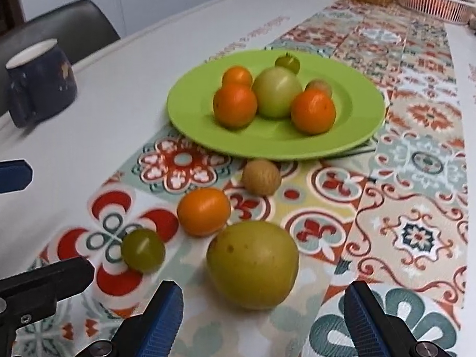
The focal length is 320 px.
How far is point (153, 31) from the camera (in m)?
0.54
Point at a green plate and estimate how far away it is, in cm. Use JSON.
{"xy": [361, 106], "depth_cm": 29.8}
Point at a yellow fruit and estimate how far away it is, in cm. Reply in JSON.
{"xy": [254, 258], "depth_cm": 15.0}
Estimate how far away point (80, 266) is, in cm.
11.6
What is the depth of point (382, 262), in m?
0.20
